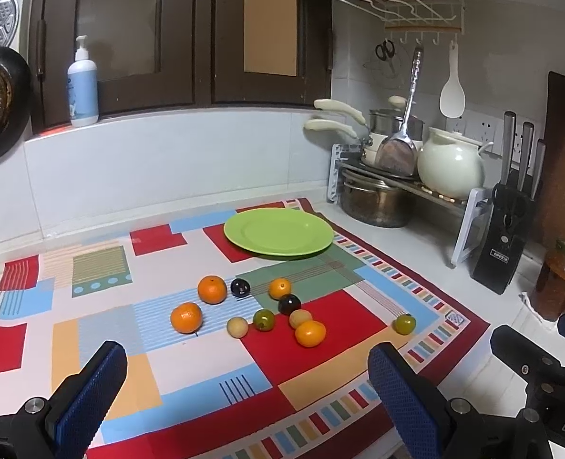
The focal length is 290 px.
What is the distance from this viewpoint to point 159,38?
49.6 cm

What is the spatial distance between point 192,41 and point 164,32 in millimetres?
70

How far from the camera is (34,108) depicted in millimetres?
395

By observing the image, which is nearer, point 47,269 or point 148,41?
point 47,269

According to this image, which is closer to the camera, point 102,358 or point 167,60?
point 102,358

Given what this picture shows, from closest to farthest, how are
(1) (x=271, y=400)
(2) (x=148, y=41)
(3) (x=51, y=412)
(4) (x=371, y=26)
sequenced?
(3) (x=51, y=412) < (1) (x=271, y=400) < (2) (x=148, y=41) < (4) (x=371, y=26)

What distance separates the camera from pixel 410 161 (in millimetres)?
607

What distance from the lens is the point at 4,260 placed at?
387 millimetres

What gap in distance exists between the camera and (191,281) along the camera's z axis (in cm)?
43.7

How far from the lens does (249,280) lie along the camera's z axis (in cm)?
45.2

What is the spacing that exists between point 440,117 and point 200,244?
0.69m

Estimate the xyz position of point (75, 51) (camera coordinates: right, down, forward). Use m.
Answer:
(-0.397, -0.382, 0.400)

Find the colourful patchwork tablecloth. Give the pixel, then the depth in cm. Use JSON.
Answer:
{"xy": [179, 381], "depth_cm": 26.6}

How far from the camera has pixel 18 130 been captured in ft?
1.12

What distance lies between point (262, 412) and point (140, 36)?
703 millimetres

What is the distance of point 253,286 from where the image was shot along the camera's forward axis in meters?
0.44

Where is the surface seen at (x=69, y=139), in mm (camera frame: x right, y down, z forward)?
(-385, -181, 422)

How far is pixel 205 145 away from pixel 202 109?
81 millimetres
